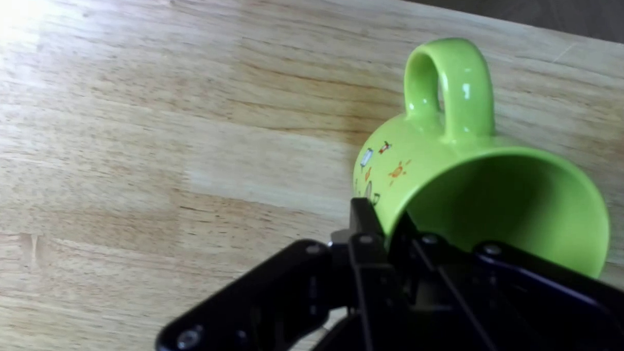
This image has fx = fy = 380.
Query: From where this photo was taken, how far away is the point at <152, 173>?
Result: roughly 24.8 centimeters
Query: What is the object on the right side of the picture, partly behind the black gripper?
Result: A green mug.
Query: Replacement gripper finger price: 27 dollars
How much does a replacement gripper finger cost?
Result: A replacement gripper finger costs 27 dollars.
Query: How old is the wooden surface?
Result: Can't tell from the photo.
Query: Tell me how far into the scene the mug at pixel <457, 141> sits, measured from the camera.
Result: roughly 14.0 centimeters
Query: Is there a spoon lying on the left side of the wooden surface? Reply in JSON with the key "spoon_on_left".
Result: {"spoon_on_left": false}
